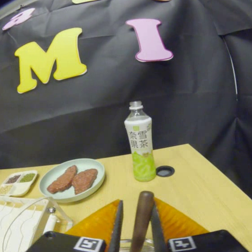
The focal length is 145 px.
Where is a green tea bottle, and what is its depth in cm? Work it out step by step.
Location: (140, 144)
Endpoints: (129, 142), (152, 140)
Span in the image = sqrt((152 - 129)^2 + (142 - 140)^2) = 23 px
True span ≈ 5.0 cm
Depth = focal length * true span / span in the image = 145 * 5.0 / 23 = 31.5 cm
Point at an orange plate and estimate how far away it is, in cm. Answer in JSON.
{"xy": [180, 225], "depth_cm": 8.5}
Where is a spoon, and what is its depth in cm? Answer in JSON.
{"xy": [142, 221], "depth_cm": 11.1}
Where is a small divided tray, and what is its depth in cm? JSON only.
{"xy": [17, 183], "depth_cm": 35.0}
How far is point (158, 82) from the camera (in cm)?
56.7
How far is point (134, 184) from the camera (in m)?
0.354
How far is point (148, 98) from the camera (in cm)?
58.9
